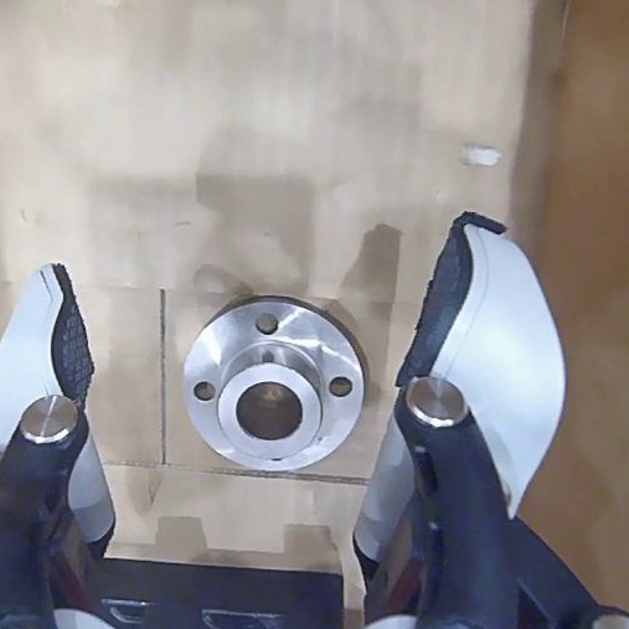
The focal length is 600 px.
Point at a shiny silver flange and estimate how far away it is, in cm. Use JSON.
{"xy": [271, 374], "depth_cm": 17.3}
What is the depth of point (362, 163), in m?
0.176
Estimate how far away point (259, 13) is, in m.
0.169
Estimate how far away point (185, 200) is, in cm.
18.4
